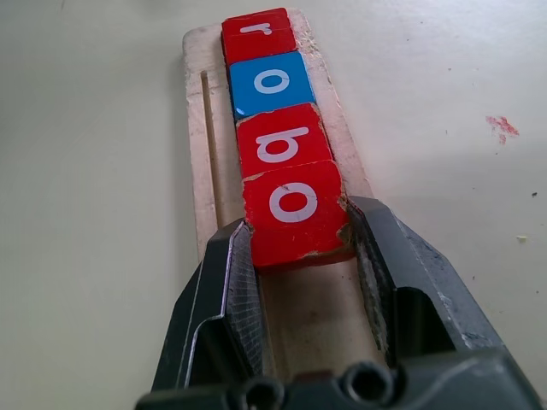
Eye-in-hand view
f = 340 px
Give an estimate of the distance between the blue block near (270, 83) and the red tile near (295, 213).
5.5 cm
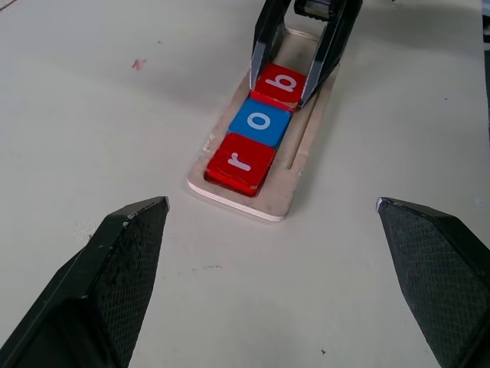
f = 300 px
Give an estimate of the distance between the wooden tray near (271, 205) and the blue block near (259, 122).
5.4 cm
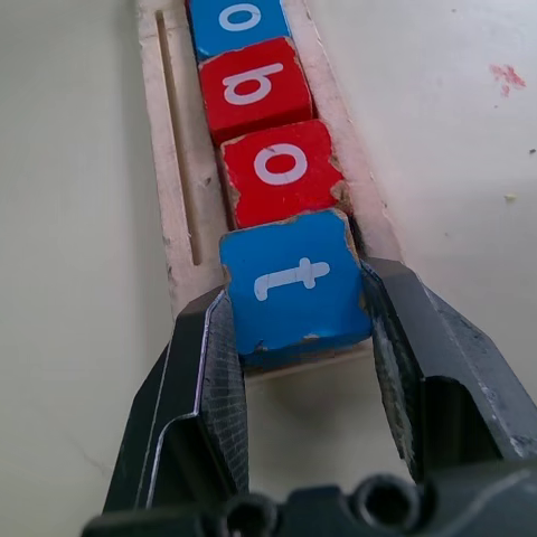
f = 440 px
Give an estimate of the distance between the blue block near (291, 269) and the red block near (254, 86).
6.0 cm
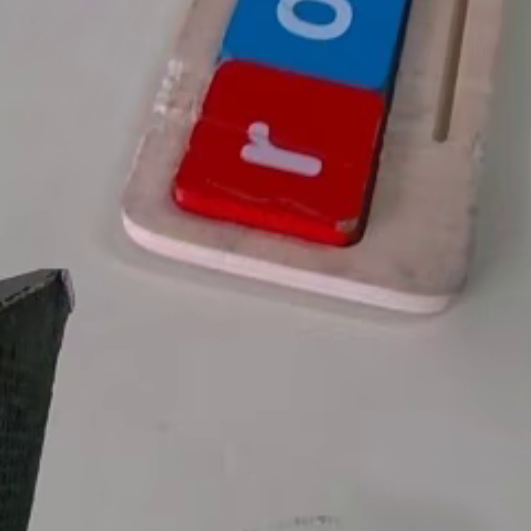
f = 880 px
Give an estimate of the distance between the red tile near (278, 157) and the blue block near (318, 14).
3.3 cm
